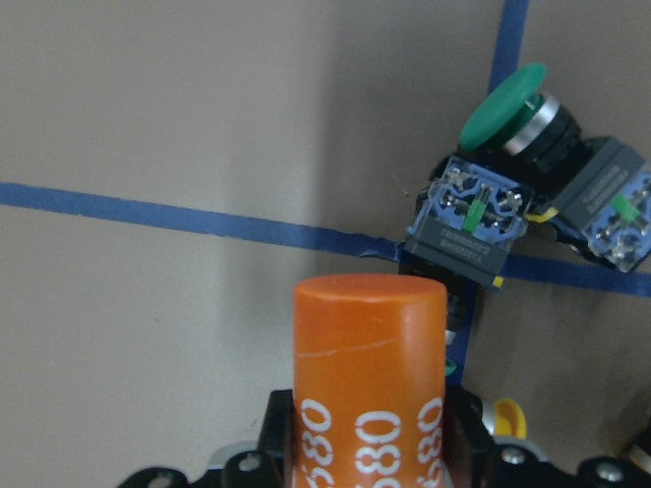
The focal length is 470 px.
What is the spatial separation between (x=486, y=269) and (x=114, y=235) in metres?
0.153

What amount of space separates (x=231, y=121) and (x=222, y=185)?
2.7 cm

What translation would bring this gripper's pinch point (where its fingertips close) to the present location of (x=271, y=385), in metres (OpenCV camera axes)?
(-0.038, 0.004, 0.048)

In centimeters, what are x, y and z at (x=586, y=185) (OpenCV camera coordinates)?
(8.9, -2.1, 16.3)

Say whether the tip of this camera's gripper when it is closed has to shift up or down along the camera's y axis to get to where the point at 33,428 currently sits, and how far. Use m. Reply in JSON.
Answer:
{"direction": "down", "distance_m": 0.026}

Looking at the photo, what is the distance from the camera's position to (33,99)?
199mm

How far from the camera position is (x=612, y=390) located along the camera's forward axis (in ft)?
0.662

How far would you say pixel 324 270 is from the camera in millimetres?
201

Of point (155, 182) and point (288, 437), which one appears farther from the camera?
point (155, 182)

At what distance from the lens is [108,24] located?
19.5cm

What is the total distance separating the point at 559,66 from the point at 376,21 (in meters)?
0.076

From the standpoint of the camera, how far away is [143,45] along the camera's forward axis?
0.195m

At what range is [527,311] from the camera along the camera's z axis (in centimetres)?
20.0

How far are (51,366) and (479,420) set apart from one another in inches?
7.27

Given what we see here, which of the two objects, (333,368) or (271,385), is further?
(271,385)

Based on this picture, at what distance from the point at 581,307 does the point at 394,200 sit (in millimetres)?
91

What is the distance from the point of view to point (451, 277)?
0.567 feet

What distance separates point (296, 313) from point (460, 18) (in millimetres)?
136

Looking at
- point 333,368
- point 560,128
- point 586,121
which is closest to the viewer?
point 333,368

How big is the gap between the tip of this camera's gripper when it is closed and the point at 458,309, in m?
0.054

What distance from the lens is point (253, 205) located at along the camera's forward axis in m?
0.200

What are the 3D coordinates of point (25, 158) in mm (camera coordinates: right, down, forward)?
(-129, -38, 201)

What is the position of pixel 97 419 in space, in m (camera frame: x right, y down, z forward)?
(-0.105, 0.079, 0.213)

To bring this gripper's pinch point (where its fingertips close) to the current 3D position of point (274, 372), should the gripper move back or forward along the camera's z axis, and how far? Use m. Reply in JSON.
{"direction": "forward", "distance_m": 0.047}

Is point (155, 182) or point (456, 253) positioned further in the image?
point (155, 182)

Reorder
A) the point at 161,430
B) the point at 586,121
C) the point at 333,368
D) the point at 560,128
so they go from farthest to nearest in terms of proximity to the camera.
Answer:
the point at 161,430 → the point at 586,121 → the point at 560,128 → the point at 333,368

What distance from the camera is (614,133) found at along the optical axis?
19.1 centimetres
